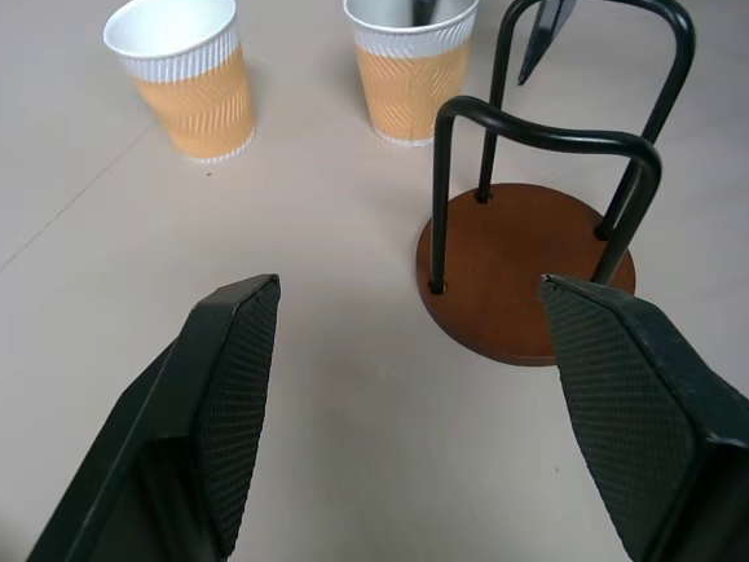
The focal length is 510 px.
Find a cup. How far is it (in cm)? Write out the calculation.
Position in the image: (175, 38)
Opposite edges: (148, 101), (239, 39)
Span in pixels = √((239 - 148)² + (101 - 39)²) = 110 px
Real span ≈ 6.4 cm
Distance = focal length · real span / span in pixels = 510 · 6.4 / 110 = 29.7 cm
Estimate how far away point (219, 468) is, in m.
0.067
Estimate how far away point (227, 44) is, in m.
0.285
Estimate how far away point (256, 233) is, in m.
0.302
